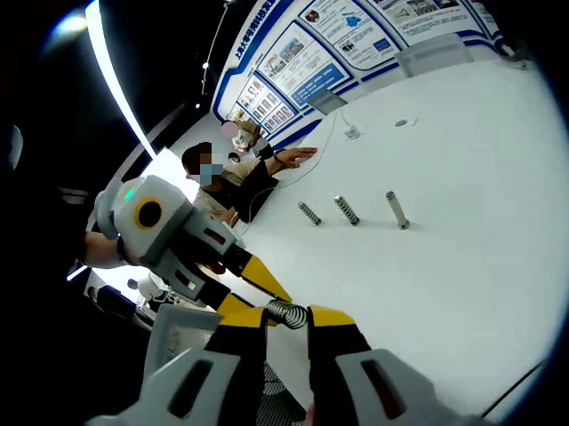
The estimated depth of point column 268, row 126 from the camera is 341 centimetres.
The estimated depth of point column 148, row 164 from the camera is 338 centimetres.
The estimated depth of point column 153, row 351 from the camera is 17 centimetres.
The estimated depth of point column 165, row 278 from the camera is 14 centimetres.
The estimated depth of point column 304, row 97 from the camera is 234 centimetres.
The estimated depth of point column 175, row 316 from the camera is 27 centimetres.
